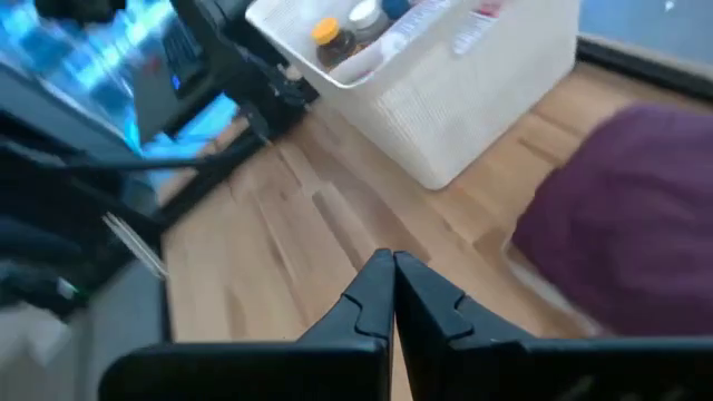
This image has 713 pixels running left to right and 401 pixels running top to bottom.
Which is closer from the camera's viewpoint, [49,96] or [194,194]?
[194,194]

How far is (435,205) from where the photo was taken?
0.479 meters

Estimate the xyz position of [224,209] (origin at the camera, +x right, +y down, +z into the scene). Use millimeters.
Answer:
(-273, 16, 709)

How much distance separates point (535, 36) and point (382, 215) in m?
0.283

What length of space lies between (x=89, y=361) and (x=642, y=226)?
269.9cm

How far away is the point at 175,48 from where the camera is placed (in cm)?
109.2

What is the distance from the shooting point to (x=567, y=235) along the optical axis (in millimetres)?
337

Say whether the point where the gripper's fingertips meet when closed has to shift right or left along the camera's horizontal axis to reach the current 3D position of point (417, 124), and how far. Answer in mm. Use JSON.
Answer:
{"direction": "right", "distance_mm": 45}

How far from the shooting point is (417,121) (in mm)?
371

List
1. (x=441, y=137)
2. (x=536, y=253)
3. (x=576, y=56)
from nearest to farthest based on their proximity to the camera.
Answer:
(x=536, y=253), (x=441, y=137), (x=576, y=56)

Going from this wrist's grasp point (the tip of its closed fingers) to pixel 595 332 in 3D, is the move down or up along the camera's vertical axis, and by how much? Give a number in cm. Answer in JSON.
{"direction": "down", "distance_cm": 10.0}

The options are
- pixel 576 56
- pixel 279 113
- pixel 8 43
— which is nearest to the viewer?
pixel 576 56

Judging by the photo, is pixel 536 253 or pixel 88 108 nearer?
pixel 536 253

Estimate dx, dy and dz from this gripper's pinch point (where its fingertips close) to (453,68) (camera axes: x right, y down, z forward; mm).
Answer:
(78, -149, 243)

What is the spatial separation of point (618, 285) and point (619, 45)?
32.6cm

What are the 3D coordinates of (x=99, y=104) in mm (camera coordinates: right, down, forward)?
(-2281, -845, 3093)

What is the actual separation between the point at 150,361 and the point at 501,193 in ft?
1.470

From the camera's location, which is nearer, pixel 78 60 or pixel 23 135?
pixel 23 135

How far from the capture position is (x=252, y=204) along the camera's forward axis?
675 millimetres

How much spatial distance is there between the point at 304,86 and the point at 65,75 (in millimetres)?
3203

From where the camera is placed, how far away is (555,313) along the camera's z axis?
34.9cm

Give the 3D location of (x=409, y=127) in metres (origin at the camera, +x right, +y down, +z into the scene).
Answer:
(0.047, -0.076, 0.371)

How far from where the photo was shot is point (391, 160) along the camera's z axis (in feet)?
1.830

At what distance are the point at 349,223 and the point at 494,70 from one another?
280 mm

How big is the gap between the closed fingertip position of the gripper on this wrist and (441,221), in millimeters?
364

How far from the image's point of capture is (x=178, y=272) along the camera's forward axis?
67.7 centimetres

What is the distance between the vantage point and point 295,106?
0.745 m
